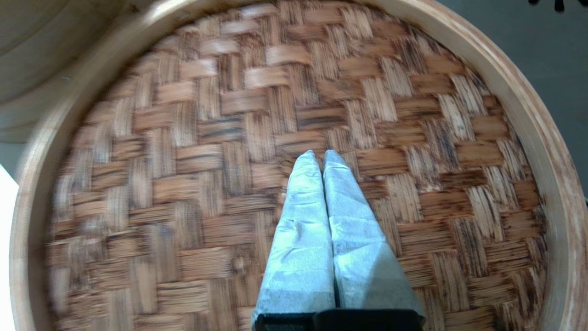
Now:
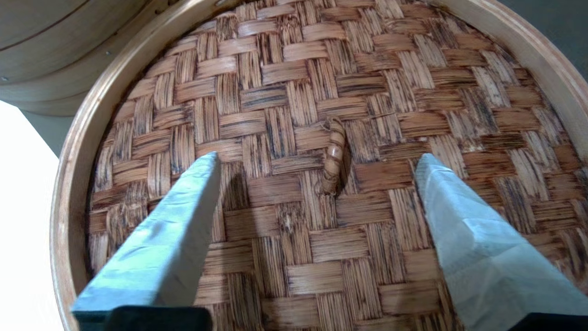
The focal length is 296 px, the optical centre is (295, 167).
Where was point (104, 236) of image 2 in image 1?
[66, 269]
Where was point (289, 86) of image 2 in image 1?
[247, 118]
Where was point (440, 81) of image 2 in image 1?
[403, 112]
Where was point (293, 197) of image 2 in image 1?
[246, 239]
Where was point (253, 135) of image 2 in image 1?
[210, 171]
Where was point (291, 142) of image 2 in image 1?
[247, 180]
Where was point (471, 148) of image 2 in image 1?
[429, 188]
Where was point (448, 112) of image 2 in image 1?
[408, 148]
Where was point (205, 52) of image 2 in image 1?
[165, 74]
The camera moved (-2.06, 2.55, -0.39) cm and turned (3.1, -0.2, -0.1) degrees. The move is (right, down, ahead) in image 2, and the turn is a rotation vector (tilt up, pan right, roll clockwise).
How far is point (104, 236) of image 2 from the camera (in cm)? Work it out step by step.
Same point in image 1: (66, 269)
Lens distortion: small
Corrected for the turn = (66, 269) rotated by (-3.1, 0.2, 0.1) degrees = (63, 287)
Shift in y = 287 − 236 = 51 px
Pixels from centre = 287 − 167 = 120 px
Depth = (focal length × move down − pixels from centre × move ahead) ÷ shift = (296 × 2.55 − 120 × (-0.39)) ÷ 51 = (754.8 − (-46.8)) ÷ 51 = 801.6 ÷ 51 = 15.7 cm
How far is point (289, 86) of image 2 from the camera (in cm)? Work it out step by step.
Same point in image 1: (247, 118)
Lens distortion: small
Corrected for the turn = (247, 118) rotated by (-3.1, 0.2, 0.1) degrees = (248, 134)
Shift in y = 134 − 86 = 48 px
Pixels from centre = 134 − 167 = -33 px
Depth = (focal length × move down − pixels from centre × move ahead) ÷ shift = (296 × 2.55 − (-33) × (-0.39)) ÷ 48 = (754.8 − 12.87) ÷ 48 = 741.93 ÷ 48 = 15.5 cm
